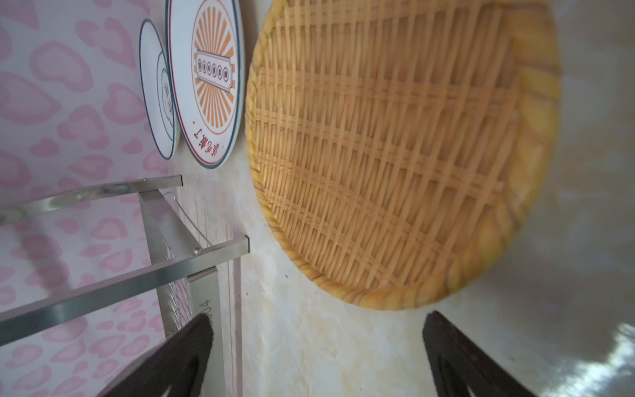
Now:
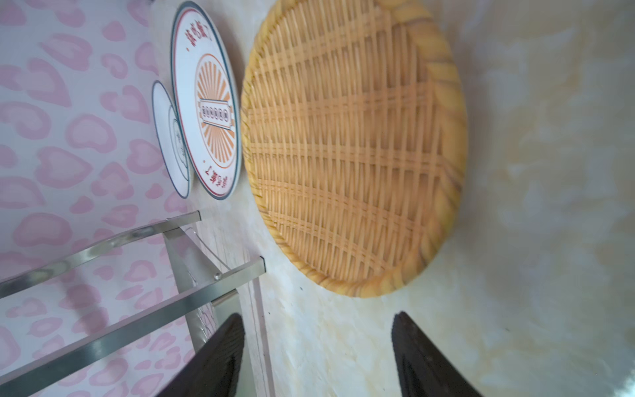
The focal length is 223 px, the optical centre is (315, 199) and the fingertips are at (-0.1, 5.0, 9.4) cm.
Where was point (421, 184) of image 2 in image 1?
[464, 207]
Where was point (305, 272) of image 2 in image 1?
[297, 264]
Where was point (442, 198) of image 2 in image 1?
[492, 231]
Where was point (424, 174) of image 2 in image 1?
[470, 197]
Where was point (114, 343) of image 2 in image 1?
[78, 309]
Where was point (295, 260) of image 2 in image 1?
[287, 248]
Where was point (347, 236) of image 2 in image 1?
[354, 238]
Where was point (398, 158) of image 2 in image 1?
[440, 171]
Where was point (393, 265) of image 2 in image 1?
[404, 283]
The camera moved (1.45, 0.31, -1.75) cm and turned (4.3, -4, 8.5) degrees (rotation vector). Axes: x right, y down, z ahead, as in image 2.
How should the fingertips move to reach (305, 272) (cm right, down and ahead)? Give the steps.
In image 1: (297, 264)
Lens distortion: small
Without the rotation = (297, 264) rotated by (-4.3, 4, -8.5) degrees = (324, 283)
Shift in x = 324 - 305 = 19 px
Pixels from centre = 324 - 315 = 9 px
Depth = (focal length * move right - pixels from centre * move ahead) / shift = (223 * 1.45 - 9 * (-1.75)) / 19 = (323.35 - (-15.75)) / 19 = 339.1 / 19 = 17.8 cm
Right of the camera ≈ -0.8 cm
Down from the camera ≈ 5.5 cm
Offset = (right, down, depth) - fingertips = (-0.8, 5.5, 17.8) - (-0.1, 5.0, 9.4) = (-0.7, 0.5, 8.4) cm
Between the fingers? no
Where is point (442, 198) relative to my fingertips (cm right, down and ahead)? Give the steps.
In image 1: (492, 231)
Lens distortion: small
Without the rotation = (492, 231) rotated by (-4.3, 4, -8.5) degrees = (525, 221)
Shift in x = 525 - 442 = 83 px
Pixels from centre = 525 - 315 = 210 px
Depth = (focal length * move right - pixels from centre * move ahead) / shift = (223 * 1.45 - 210 * (-1.75)) / 83 = (323.35 - (-367.5)) / 83 = 690.85 / 83 = 8.3 cm
Right of the camera = (x - centre x) * depth / focal length = (442 - 315) * 8.3 / 223 = 4.7 cm
Down from the camera = (y - centre y) * depth / focal length = (198 - 199) * 8.3 / 223 = 0.0 cm
Offset = (right, down, depth) - fingertips = (4.7, 0.0, 8.3) - (-0.1, 5.0, 9.4) = (4.8, -5.0, -1.1) cm
Between the fingers? no
